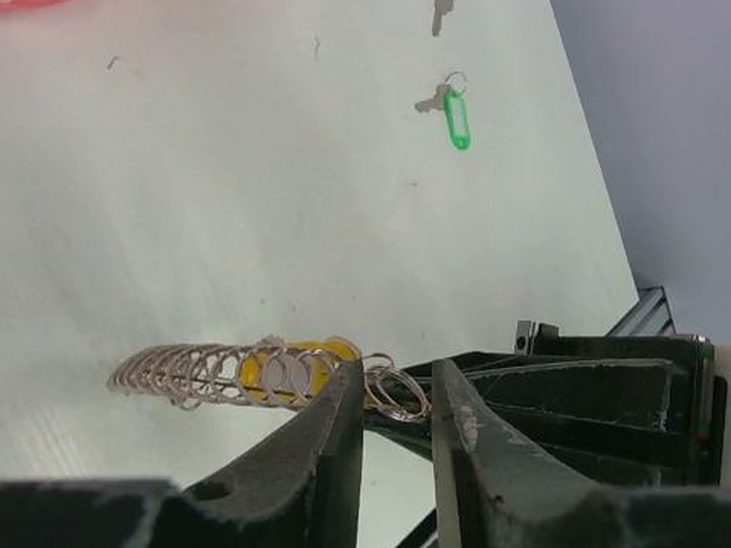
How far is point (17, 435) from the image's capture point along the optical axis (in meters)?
0.24

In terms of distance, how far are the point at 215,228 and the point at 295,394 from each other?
14.4 centimetres

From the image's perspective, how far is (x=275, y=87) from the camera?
0.36m

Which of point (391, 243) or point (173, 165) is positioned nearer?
point (173, 165)

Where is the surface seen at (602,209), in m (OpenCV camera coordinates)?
(0.259, -0.070, 0.638)

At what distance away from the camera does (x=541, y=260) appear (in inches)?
21.02

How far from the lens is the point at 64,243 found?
266 millimetres

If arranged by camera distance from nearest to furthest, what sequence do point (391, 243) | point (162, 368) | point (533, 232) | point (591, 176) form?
point (162, 368) → point (391, 243) → point (533, 232) → point (591, 176)

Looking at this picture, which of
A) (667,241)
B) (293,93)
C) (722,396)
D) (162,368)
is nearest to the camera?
(722,396)

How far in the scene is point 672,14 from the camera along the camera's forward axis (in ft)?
2.01

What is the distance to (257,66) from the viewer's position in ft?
1.16

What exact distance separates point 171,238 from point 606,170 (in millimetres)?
574

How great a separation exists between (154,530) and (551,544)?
2.6cm

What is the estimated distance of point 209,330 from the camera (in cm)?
30.4

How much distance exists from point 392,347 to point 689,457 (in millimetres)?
237

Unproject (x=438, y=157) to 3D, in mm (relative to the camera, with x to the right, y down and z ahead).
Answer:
(56, -88, 456)

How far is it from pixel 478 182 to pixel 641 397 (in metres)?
0.33

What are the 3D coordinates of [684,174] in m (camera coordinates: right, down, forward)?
(0.361, -0.113, 0.653)

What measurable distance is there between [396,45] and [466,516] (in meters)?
0.42

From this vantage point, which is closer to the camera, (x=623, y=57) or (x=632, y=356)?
(x=632, y=356)

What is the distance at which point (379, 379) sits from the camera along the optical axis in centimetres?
20.7

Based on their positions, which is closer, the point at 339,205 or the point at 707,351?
the point at 707,351

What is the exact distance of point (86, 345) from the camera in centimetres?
26.4
